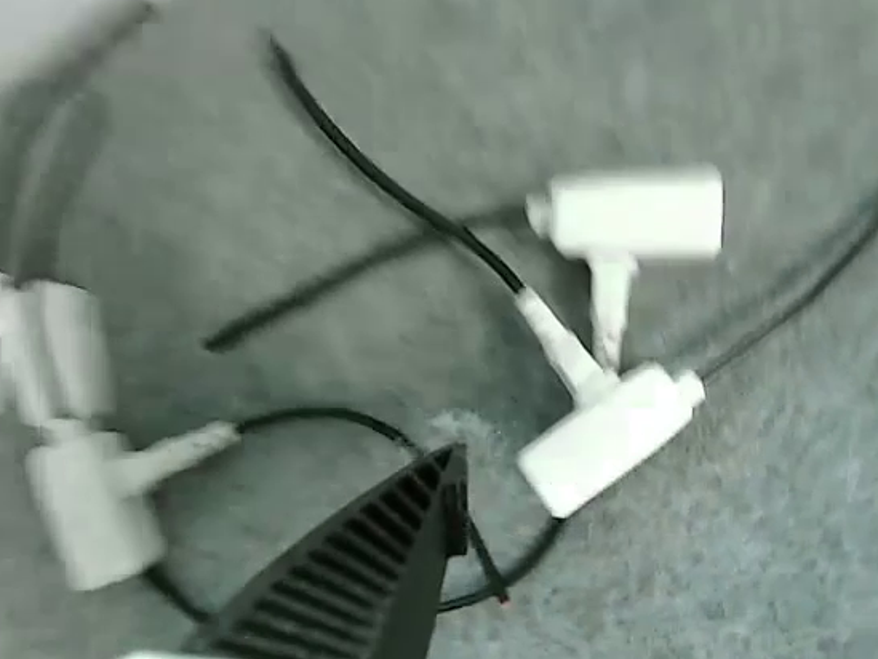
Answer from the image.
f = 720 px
width (the white socket block located at x=630, y=421): 2.0 cm
dist the white socket block located at x=630, y=421 to the plug located at x=616, y=221: 5.7 cm
range to the white socket block located at x=630, y=421: 19.3 cm
length estimate for the white socket block located at x=630, y=421: 5.6 cm
camera depth of the plug located at x=616, y=221: 20.6 cm
